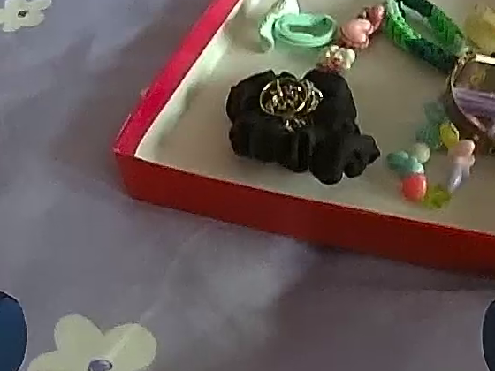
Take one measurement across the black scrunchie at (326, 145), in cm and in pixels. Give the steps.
Actual size: about 5.7 cm
Edges: (229, 130), (357, 125)
Size in the image = sqrt((357 - 229)^2 + (130 - 125)^2) = 128 px
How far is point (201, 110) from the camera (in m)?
0.27
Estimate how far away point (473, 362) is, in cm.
15.0
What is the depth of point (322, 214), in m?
0.20
